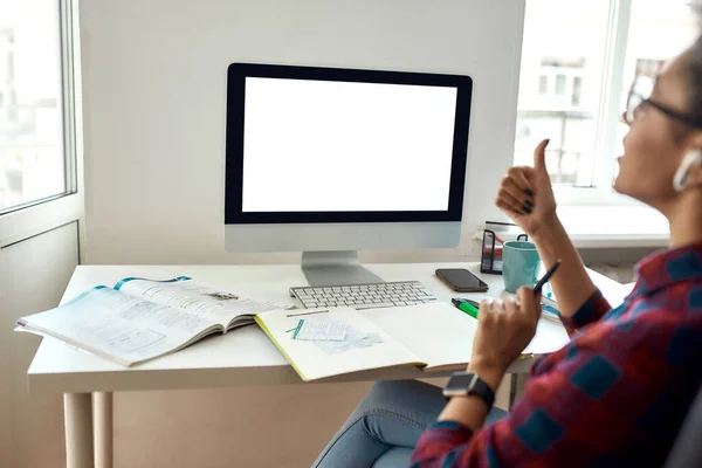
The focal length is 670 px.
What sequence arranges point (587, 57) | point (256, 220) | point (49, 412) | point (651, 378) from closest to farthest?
point (651, 378), point (256, 220), point (49, 412), point (587, 57)

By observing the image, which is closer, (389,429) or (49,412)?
(389,429)

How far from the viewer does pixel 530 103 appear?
2254mm

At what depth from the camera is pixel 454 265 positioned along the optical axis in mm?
1696

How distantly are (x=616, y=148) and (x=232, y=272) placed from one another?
1.44m

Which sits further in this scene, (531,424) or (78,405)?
(78,405)

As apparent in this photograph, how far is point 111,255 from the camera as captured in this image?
5.76ft

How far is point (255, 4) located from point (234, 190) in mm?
602

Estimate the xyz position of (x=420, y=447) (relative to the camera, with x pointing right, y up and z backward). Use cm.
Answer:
(9, -26, -82)

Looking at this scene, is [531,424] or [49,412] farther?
[49,412]

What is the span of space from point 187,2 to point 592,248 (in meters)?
1.41

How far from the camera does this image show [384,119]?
1438mm

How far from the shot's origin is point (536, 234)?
1.19 meters

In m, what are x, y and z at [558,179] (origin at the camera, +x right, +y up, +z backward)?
(0.74, 0.19, -2.36)

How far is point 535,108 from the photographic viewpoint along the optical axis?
2258 millimetres

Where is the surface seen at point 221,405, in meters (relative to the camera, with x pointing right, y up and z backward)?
(-0.36, -0.48, -1.88)

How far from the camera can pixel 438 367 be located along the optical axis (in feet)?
3.57

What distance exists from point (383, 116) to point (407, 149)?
0.30 ft

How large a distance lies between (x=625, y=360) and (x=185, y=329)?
744mm

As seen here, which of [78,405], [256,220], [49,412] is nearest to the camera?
[78,405]

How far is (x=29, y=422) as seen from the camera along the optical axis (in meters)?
1.60

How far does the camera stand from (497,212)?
199cm

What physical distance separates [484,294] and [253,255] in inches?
26.6
